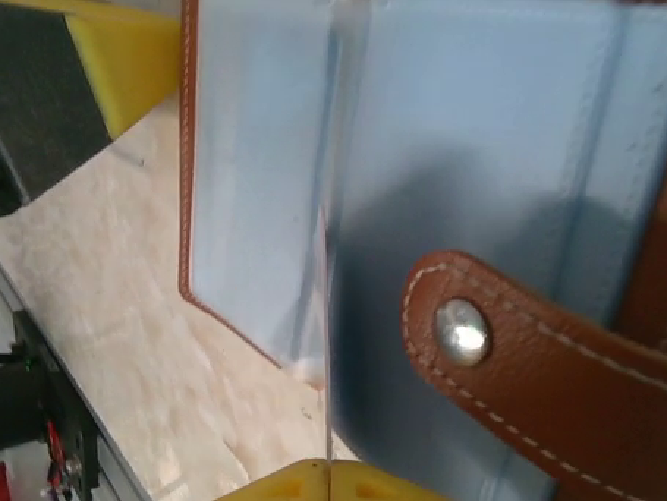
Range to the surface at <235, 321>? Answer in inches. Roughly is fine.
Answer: It's about 7 inches away.
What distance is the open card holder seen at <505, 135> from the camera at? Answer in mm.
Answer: Approximately 92 millimeters.
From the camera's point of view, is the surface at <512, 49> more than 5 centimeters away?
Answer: Yep.
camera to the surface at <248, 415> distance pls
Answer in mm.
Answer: Approximately 203 millimeters.
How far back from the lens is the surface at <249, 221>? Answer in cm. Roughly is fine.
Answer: The surface at <249, 221> sits about 16 centimeters away.
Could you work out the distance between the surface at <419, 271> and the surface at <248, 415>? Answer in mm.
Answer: Estimated: 133 millimeters.
